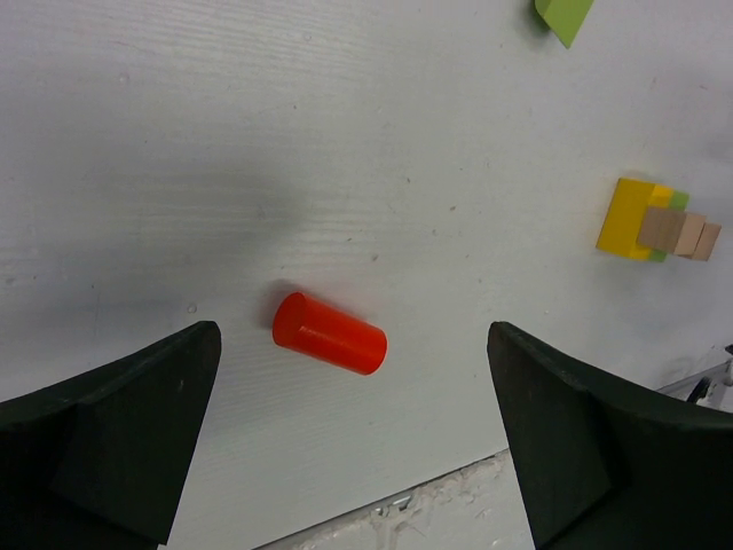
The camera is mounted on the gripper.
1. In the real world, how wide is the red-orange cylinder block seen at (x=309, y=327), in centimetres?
Around 2.2 centimetres.
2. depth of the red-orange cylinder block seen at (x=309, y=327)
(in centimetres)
Around 18.5 centimetres.
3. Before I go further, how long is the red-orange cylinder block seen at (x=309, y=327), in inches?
Around 2.1 inches.
